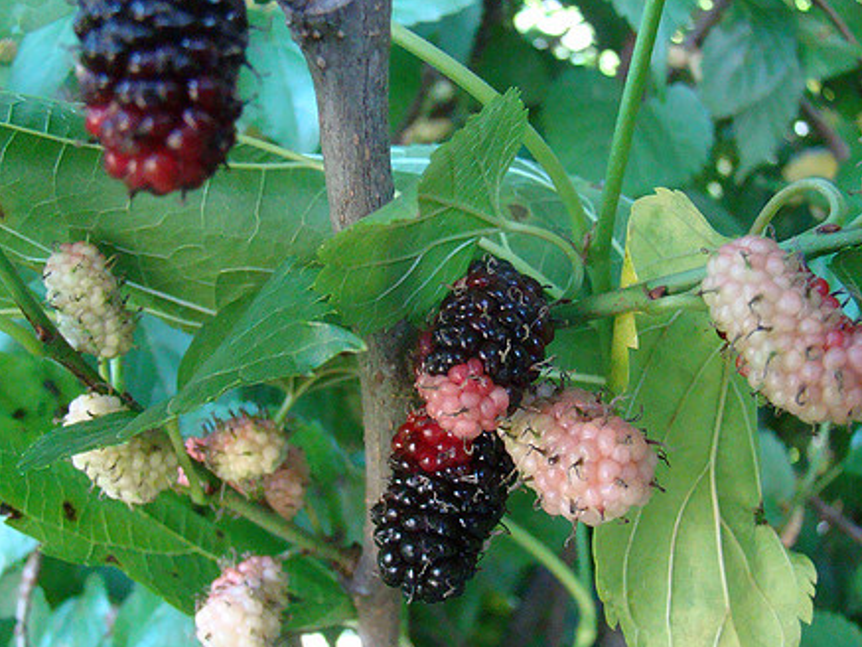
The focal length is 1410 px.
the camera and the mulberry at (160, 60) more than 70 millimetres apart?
yes
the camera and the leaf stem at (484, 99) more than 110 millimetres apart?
yes
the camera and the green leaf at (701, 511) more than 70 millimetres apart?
yes
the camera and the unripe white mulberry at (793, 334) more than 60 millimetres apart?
yes
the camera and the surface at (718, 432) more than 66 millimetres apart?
yes
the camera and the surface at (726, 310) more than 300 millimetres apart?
no
